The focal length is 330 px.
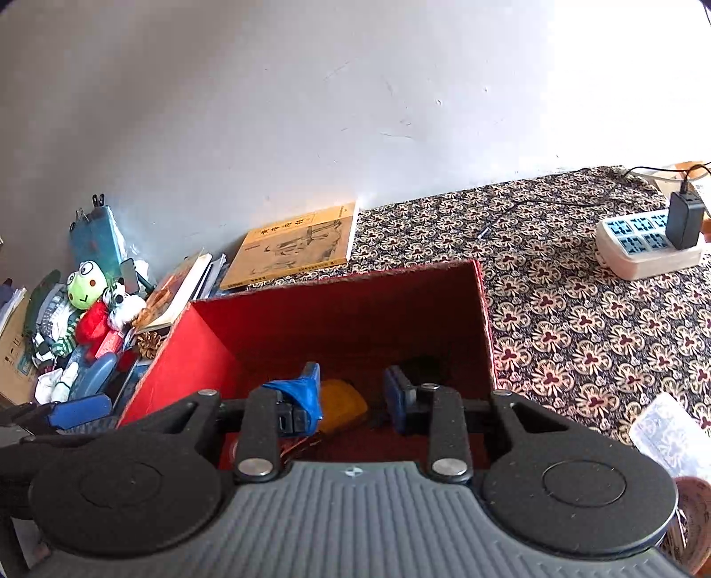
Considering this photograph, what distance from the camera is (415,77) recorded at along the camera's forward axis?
46.3 cm

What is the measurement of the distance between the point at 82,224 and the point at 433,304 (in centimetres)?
95.0

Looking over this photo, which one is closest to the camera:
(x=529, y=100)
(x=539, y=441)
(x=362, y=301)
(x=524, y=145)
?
(x=539, y=441)

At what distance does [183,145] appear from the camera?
0.579 m

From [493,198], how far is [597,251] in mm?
221

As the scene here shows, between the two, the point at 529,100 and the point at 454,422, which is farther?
the point at 529,100

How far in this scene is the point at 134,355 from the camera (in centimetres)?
54.5

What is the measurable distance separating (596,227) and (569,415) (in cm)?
30.4

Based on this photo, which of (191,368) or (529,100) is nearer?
(191,368)

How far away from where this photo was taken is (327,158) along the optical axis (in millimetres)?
582

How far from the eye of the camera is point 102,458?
0.153ft

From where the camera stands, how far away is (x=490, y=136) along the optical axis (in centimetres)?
50.9

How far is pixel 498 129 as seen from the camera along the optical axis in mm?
498

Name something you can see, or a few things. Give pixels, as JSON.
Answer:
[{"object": "power strip", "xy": [645, 249]}]

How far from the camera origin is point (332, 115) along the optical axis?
0.526 m

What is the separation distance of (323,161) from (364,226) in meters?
0.146

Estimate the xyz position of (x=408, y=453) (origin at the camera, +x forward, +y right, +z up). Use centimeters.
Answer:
(26.0, 4.7, -14.3)

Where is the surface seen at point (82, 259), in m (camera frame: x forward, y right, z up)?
(0.724, -0.795, 0.086)
